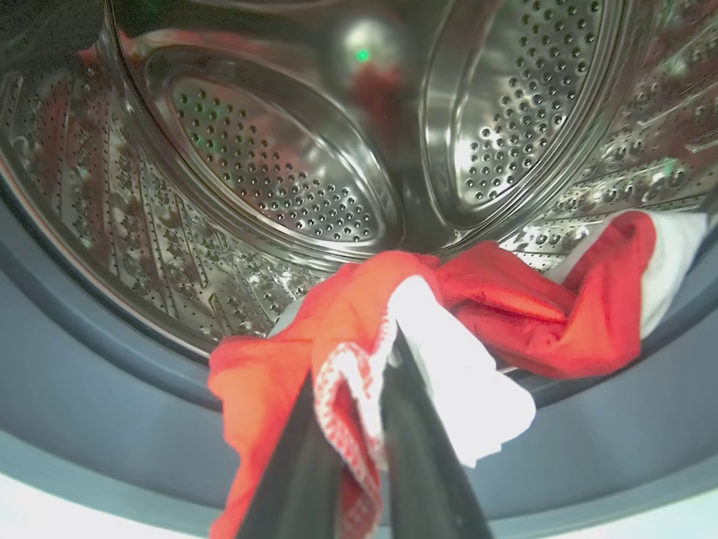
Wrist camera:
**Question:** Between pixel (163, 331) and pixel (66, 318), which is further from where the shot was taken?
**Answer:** Pixel (163, 331).

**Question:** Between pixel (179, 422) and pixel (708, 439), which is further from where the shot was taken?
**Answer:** Pixel (179, 422).

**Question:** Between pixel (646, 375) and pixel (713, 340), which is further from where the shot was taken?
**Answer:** Pixel (646, 375).

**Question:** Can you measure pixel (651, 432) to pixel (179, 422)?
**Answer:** 214 millimeters.

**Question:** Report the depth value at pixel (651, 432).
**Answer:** 135 millimeters.

